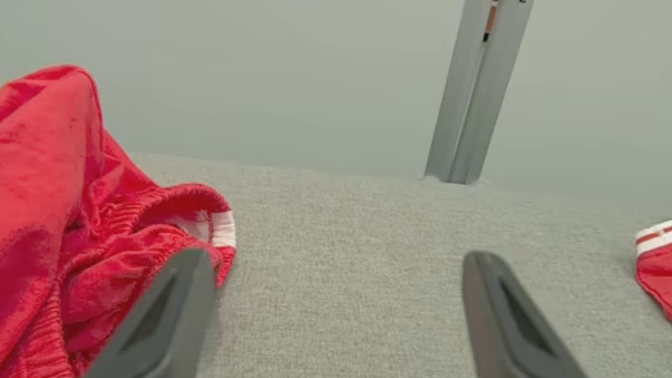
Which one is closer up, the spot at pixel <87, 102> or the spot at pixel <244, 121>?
the spot at pixel <87, 102>
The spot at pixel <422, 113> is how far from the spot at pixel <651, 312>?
46.1 centimetres
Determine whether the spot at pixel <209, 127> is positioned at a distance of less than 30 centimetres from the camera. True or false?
false
